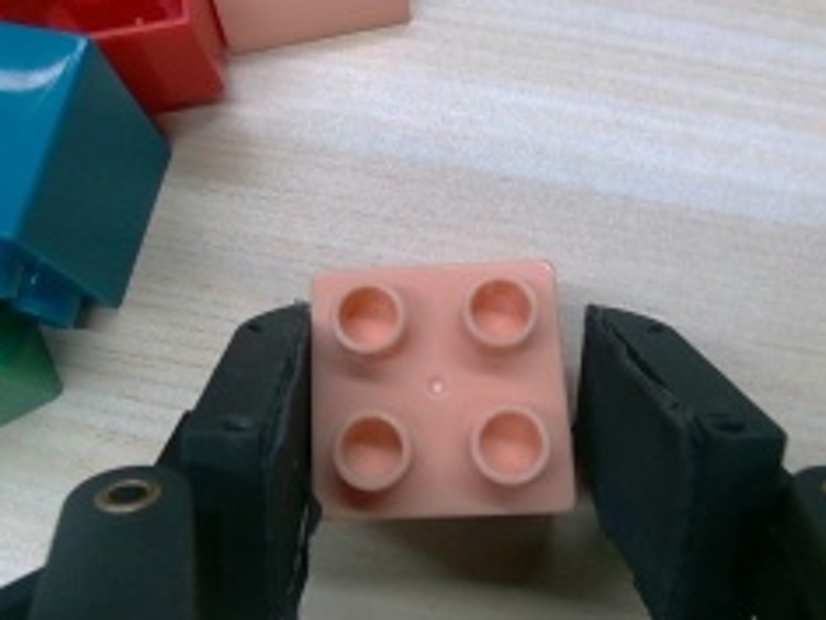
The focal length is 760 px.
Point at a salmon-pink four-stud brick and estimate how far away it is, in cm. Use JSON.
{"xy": [439, 369], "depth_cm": 9.0}
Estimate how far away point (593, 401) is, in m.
0.09
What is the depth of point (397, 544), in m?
0.11
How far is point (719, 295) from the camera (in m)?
0.12
